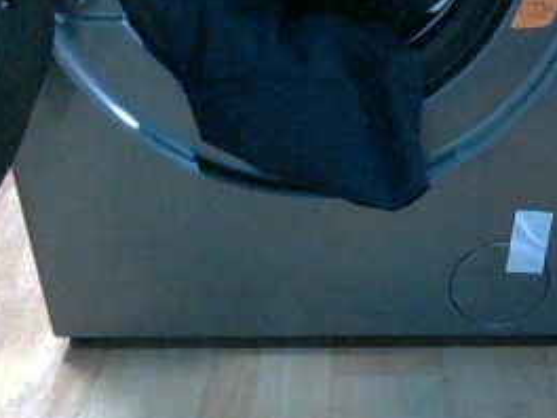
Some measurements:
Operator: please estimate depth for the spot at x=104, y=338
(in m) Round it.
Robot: 1.04 metres
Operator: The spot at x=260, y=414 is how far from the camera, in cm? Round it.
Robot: 91 centimetres
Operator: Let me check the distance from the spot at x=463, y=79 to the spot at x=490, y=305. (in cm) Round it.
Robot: 30 centimetres
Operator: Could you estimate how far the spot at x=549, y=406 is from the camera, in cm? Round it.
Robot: 91 centimetres
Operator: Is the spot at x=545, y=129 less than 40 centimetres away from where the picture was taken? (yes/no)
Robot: No
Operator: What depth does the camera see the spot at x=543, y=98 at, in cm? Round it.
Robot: 82 centimetres
